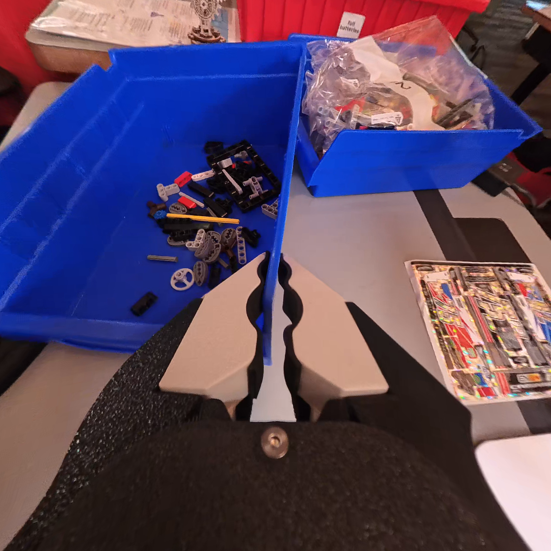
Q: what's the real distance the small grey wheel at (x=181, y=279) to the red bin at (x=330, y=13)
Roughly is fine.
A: approximately 49cm
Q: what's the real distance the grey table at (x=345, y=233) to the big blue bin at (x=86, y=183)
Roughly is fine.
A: approximately 29cm
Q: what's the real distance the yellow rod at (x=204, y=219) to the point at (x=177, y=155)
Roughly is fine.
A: approximately 13cm
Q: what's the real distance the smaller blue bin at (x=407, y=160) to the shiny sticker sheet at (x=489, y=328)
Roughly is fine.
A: approximately 22cm
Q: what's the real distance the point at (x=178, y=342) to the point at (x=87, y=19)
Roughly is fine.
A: approximately 59cm
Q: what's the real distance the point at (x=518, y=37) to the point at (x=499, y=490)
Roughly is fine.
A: approximately 542cm
